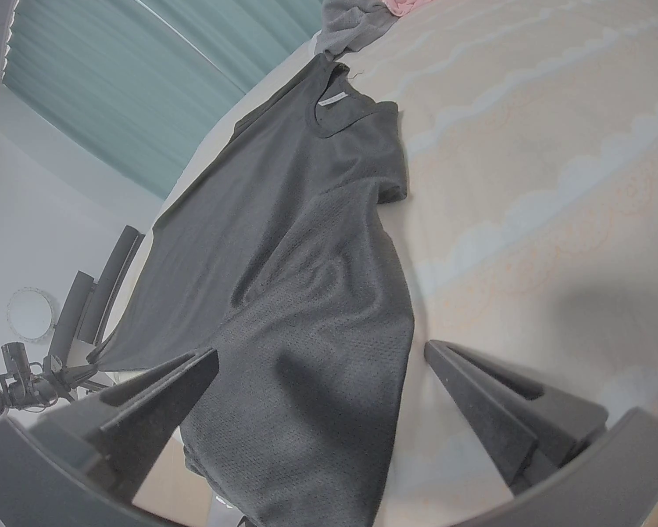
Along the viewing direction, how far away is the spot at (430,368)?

Roughly 7.7 centimetres.

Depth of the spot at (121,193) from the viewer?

It's 178.4 centimetres away.

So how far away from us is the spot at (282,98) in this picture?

The depth is 31.4 centimetres.

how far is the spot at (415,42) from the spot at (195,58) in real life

Roughly 174.6 centimetres in a straight line.

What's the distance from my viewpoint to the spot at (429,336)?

8.2 centimetres, roughly.

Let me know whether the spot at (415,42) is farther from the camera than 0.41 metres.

No

